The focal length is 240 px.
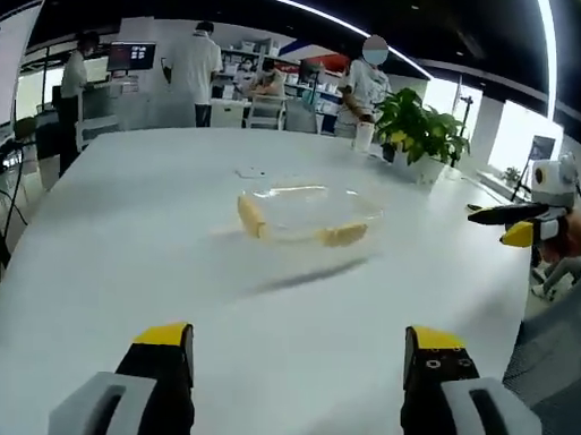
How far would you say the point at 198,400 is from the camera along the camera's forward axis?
13.2 centimetres

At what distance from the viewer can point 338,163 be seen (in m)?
0.786

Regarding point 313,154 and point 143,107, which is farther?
point 143,107

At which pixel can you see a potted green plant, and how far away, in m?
[424,130], 0.696 m

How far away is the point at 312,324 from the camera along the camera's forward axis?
220mm

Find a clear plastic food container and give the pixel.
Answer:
(307,212)

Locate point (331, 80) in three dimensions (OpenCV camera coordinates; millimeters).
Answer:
(884, -3060, 4711)

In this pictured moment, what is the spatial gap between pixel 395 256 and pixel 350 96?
153.4 cm

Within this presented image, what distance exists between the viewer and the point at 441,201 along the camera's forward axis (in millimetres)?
675

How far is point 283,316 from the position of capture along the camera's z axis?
22.4 centimetres

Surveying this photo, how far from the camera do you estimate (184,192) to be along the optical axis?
0.414m

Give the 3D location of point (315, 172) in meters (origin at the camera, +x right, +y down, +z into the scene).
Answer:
(0.067, -0.122, 0.644)

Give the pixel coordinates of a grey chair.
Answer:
(571, 344)

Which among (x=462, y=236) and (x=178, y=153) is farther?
(x=178, y=153)

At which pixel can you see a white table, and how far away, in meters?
[146,254], 0.257 meters

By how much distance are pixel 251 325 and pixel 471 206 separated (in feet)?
2.894

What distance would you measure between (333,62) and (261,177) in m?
5.890

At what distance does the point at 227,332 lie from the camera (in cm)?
19.5

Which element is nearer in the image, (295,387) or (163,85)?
(295,387)

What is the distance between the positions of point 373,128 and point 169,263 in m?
1.043

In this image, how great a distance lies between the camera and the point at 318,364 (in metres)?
0.182
